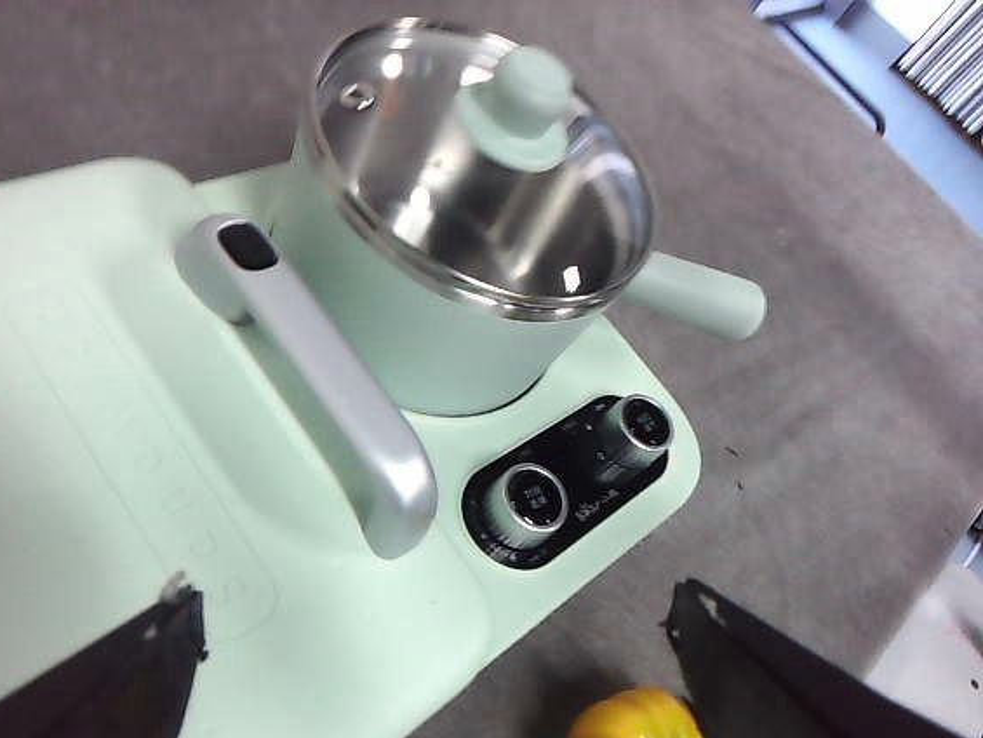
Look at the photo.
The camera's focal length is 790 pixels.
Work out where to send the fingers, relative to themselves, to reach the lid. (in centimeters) 1.0 centimeters to the right, 5.8 centimeters up, 22.2 centimeters forward
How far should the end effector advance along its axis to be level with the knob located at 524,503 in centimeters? 19.7 centimeters
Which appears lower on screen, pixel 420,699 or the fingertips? pixel 420,699
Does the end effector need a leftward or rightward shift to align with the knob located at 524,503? right
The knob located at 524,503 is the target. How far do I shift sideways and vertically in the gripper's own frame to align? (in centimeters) 3.5 centimeters to the right, 8.1 centimeters down
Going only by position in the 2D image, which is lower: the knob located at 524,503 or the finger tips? the finger tips
